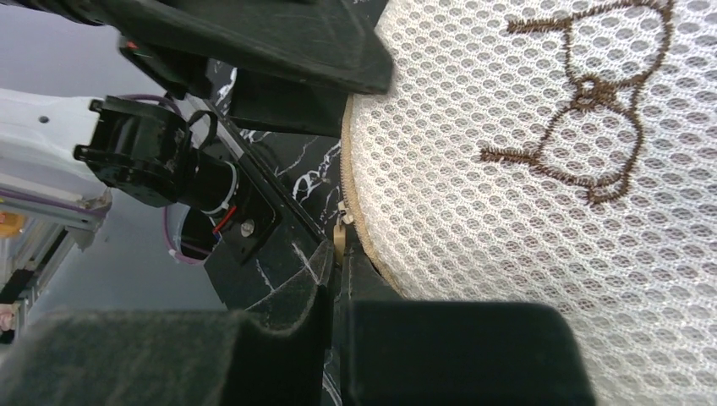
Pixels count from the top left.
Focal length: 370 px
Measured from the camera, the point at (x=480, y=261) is 116 mm away.
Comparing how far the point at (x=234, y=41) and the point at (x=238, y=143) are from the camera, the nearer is the point at (x=234, y=41).
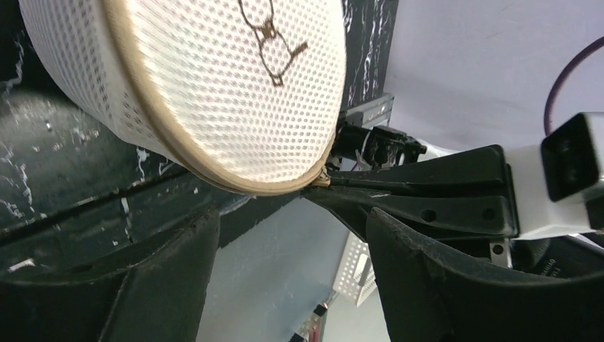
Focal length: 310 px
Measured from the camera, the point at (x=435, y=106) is 711 mm away.
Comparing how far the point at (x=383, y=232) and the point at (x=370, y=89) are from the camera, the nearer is the point at (x=383, y=232).
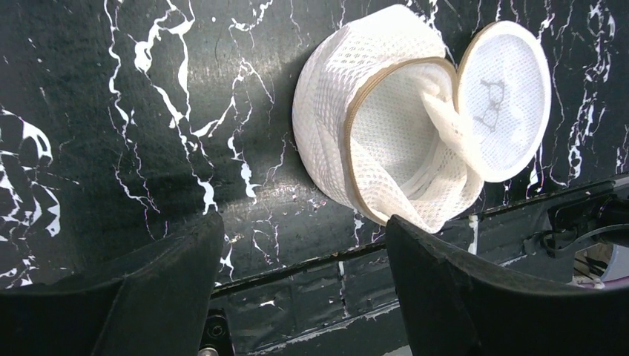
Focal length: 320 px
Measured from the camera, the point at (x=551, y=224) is 408 mm away.
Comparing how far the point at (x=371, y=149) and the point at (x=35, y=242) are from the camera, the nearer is the point at (x=35, y=242).
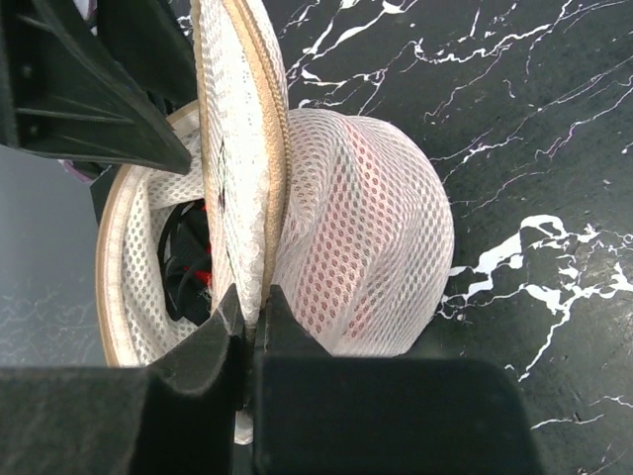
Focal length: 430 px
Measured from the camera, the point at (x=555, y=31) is 261 mm away.
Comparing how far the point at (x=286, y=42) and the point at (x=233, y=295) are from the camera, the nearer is the point at (x=233, y=295).
